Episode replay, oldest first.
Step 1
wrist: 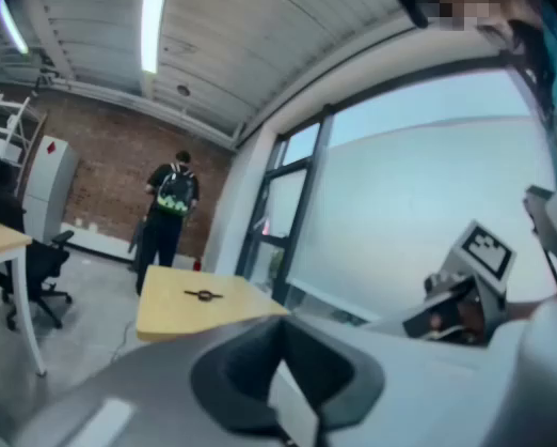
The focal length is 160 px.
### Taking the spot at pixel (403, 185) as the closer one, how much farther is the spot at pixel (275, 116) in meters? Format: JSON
{"value_m": 1.18}

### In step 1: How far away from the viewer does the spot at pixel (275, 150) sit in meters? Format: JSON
{"value_m": 2.31}

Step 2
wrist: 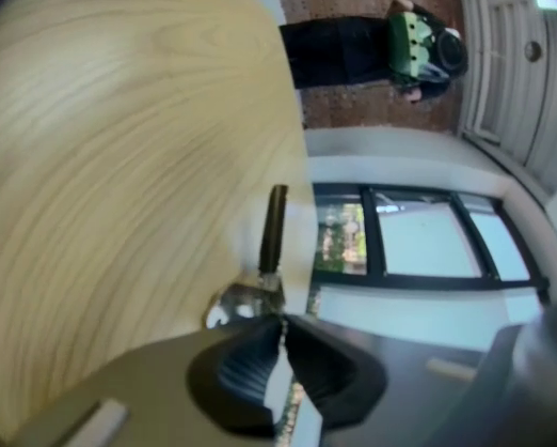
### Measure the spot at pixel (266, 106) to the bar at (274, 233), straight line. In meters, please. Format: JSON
{"value_m": 0.17}

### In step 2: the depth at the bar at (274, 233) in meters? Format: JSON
{"value_m": 0.14}

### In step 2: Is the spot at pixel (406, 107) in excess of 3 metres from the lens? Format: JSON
{"value": false}

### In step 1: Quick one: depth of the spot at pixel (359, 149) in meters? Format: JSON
{"value_m": 1.19}

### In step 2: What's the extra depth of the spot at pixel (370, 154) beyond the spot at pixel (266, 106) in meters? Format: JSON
{"value_m": 1.00}

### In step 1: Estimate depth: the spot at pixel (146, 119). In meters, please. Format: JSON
{"value_m": 2.13}

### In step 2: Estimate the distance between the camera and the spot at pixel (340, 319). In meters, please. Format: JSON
{"value_m": 0.73}

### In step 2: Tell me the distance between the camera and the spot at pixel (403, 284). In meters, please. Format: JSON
{"value_m": 0.67}

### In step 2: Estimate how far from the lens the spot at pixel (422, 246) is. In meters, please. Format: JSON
{"value_m": 0.93}

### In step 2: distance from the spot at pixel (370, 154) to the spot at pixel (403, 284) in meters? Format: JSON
{"value_m": 1.03}

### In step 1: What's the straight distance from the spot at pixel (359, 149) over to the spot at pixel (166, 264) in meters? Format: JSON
{"value_m": 2.29}

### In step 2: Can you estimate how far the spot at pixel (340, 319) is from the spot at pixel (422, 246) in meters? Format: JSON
{"value_m": 0.82}

